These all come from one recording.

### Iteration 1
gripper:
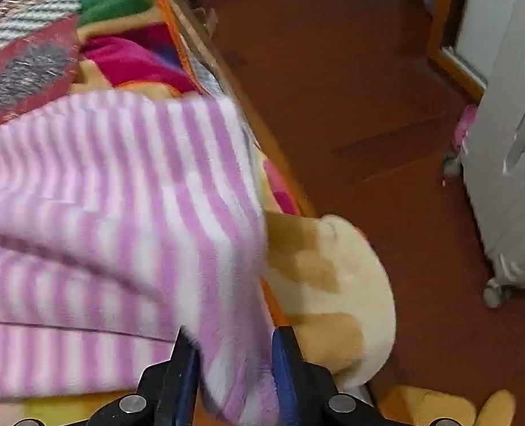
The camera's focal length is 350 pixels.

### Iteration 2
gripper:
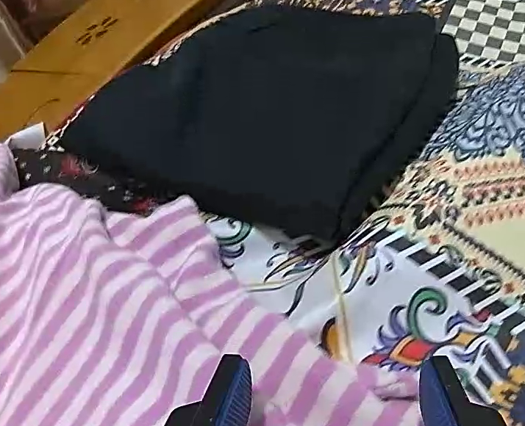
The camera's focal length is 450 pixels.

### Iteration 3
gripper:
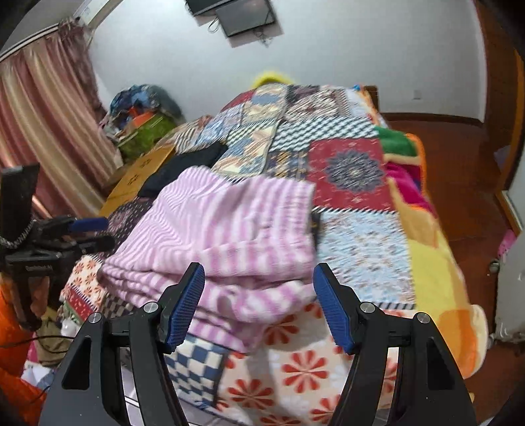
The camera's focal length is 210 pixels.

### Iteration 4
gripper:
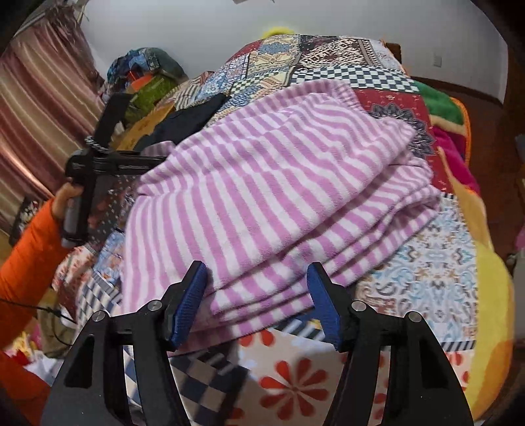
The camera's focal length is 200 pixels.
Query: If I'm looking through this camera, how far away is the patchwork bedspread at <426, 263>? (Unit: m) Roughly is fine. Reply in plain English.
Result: From the lens, the patchwork bedspread at <426, 263> is about 0.11 m away.
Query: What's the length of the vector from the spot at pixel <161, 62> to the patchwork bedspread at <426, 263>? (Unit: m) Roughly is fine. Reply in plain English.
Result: Measured point to point, the spot at pixel <161, 62> and the patchwork bedspread at <426, 263> are 1.98 m apart.
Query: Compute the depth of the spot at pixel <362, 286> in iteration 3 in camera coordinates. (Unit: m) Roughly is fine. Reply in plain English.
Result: The image puts the spot at pixel <362, 286> in iteration 3 at a depth of 0.19 m.
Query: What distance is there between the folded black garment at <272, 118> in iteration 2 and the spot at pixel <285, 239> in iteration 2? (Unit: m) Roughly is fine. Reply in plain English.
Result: distance from the folded black garment at <272, 118> in iteration 2 to the spot at pixel <285, 239> in iteration 2 is roughly 0.08 m
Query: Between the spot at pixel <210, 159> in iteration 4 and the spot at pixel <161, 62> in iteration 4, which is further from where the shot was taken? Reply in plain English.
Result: Seen from the camera, of the spot at pixel <161, 62> in iteration 4 and the spot at pixel <210, 159> in iteration 4 the further one is the spot at pixel <161, 62> in iteration 4.
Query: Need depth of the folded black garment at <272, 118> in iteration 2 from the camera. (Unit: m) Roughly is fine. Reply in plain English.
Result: Measured from the camera, the folded black garment at <272, 118> in iteration 2 is 0.27 m away.
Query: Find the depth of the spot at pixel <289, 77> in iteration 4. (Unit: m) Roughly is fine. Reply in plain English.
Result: The spot at pixel <289, 77> in iteration 4 lies at roughly 0.36 m from the camera.
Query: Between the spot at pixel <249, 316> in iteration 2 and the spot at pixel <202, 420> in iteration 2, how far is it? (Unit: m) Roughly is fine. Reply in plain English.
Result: A string stretched from the spot at pixel <202, 420> in iteration 2 to the spot at pixel <249, 316> in iteration 2 would measure 0.07 m.
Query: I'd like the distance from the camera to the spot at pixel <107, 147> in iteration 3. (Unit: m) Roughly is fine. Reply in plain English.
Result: Seen from the camera, the spot at pixel <107, 147> in iteration 3 lies at a depth of 1.49 m.
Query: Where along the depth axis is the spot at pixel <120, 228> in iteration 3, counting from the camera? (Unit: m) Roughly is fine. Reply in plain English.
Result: The camera sees the spot at pixel <120, 228> in iteration 3 at a depth of 0.43 m.
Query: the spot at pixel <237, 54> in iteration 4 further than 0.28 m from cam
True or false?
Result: true
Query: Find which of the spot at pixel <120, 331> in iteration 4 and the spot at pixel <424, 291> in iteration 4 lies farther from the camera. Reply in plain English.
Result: Of the spot at pixel <120, 331> in iteration 4 and the spot at pixel <424, 291> in iteration 4, the one sitting further away is the spot at pixel <424, 291> in iteration 4.
